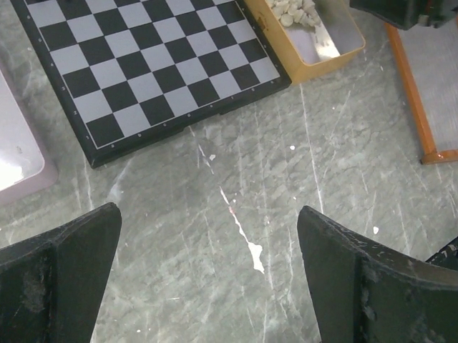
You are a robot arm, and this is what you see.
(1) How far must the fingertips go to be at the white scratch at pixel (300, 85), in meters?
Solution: 0.352 meters
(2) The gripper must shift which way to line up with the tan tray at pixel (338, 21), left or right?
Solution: right
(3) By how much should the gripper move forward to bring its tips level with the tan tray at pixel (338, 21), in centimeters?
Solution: 39.3 centimeters
